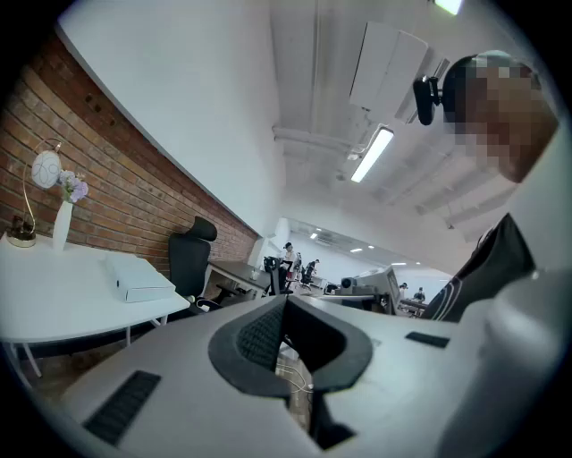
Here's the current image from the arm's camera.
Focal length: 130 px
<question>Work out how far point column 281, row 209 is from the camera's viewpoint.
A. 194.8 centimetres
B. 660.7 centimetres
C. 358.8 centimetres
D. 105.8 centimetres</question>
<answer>C</answer>
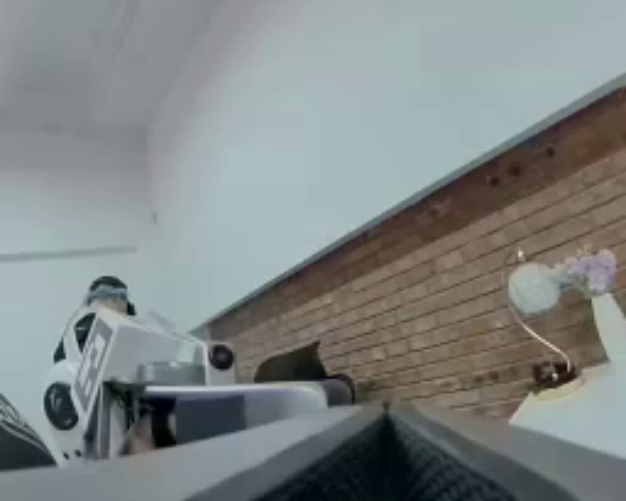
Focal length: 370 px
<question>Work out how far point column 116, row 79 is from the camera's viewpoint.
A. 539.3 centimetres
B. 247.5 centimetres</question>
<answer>B</answer>
